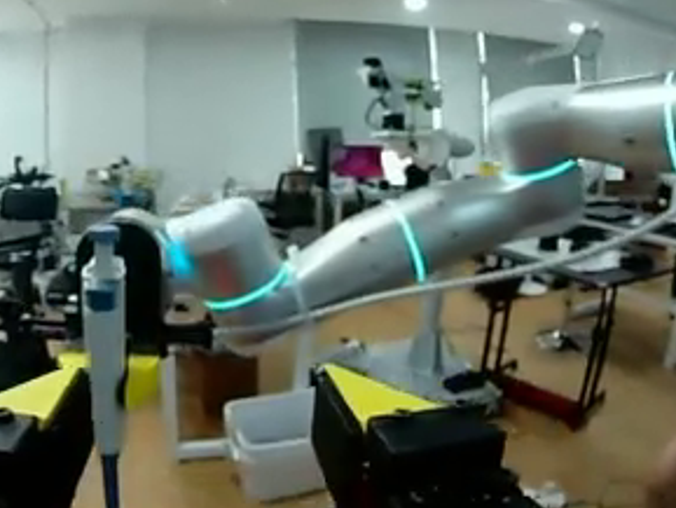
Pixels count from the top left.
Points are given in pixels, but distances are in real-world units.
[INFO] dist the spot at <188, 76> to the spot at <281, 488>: 412 centimetres
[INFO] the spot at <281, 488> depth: 159 centimetres
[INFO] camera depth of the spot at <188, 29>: 444 centimetres
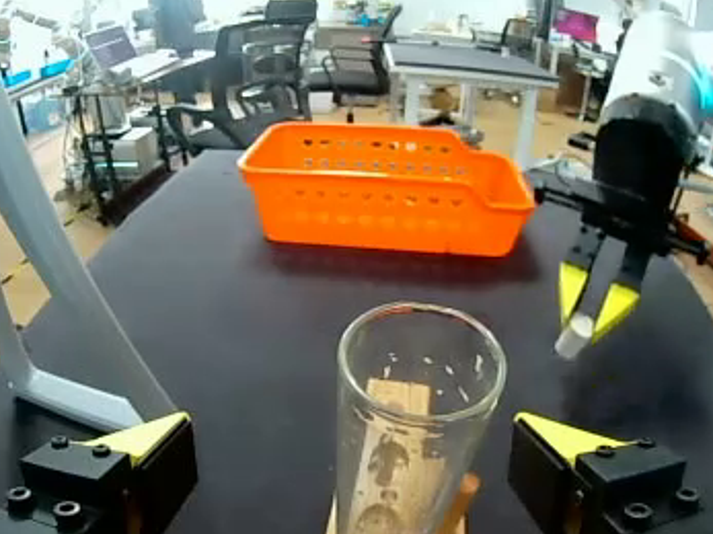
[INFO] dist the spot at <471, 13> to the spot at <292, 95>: 364 centimetres
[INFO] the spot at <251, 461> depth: 25 centimetres
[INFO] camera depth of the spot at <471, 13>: 427 centimetres
